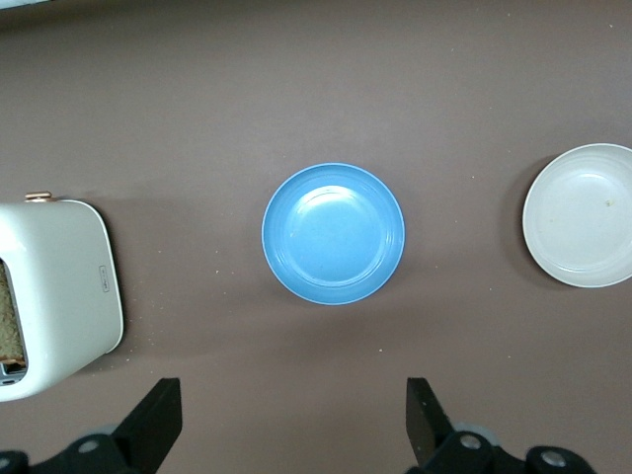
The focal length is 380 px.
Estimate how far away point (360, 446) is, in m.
0.59
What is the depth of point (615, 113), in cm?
52.8
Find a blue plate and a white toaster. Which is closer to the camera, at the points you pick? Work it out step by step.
Blue plate: at (332, 229), depth ≈ 54.8 cm
White toaster: at (55, 252), depth ≈ 44.6 cm
Comparison: 44.6 < 54.8
Closer to the camera: white toaster
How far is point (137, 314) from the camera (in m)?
0.58
